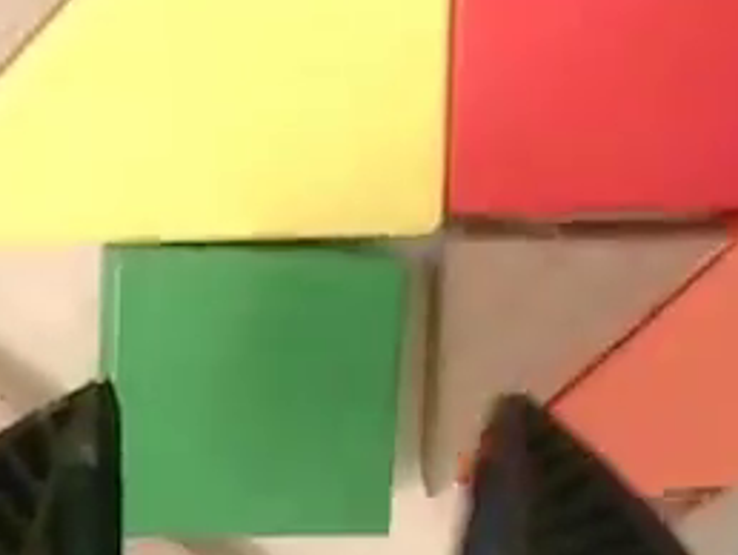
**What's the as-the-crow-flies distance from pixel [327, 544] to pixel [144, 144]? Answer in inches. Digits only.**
2.5

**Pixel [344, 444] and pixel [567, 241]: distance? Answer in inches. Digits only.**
1.4

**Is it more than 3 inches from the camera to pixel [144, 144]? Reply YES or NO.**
YES

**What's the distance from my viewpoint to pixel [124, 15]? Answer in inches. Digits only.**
5.5

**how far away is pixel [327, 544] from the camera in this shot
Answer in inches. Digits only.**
7.1

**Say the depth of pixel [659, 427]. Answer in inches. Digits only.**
6.8

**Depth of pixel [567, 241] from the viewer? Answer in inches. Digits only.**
6.4

